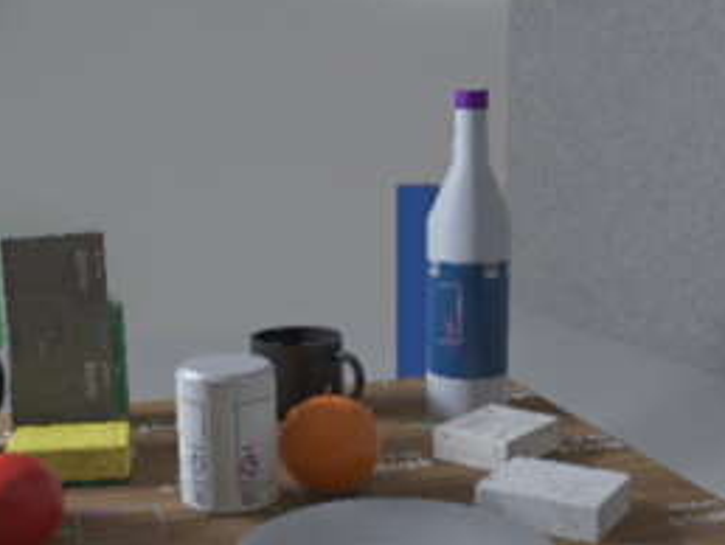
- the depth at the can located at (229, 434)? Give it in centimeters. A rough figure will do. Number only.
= 81
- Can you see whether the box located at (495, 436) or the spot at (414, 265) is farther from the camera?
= spot at (414, 265)
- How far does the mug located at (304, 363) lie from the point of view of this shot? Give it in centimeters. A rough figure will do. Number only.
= 106
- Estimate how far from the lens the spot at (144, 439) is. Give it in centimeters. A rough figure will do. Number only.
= 101
